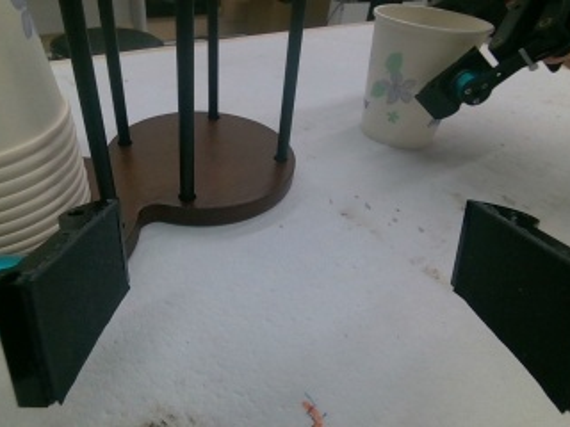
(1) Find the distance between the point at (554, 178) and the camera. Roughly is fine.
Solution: 28 cm
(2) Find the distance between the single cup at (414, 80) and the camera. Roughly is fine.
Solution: 25 cm
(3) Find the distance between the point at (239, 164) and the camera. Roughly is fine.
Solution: 22 cm
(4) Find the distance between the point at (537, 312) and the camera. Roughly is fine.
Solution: 8 cm
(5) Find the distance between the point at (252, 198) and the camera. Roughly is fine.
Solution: 19 cm
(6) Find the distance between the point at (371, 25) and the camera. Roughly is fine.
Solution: 61 cm
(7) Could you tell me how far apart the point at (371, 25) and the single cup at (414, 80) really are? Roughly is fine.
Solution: 41 cm
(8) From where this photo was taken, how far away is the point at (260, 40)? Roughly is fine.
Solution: 47 cm
